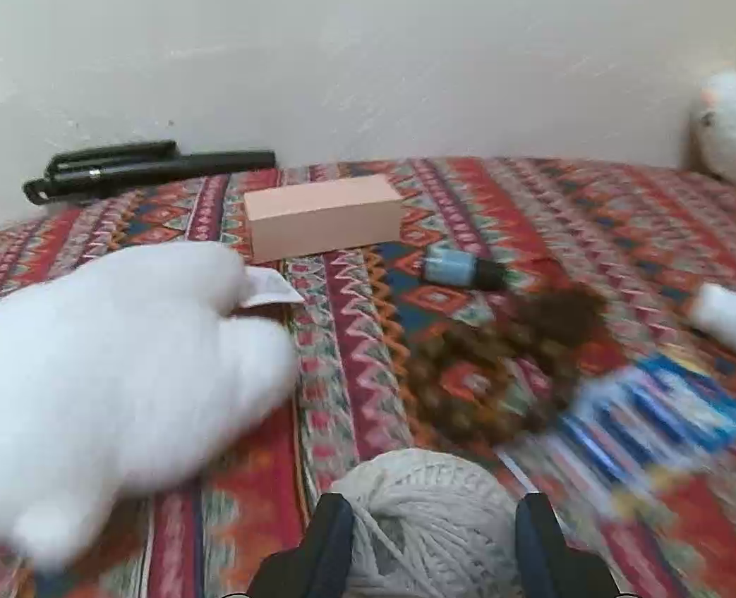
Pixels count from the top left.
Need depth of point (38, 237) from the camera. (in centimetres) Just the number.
44.6

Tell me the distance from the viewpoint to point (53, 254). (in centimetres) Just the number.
41.5

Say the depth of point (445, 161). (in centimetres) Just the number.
55.8

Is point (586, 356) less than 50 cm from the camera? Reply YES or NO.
YES

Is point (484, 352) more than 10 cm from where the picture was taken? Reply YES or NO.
YES

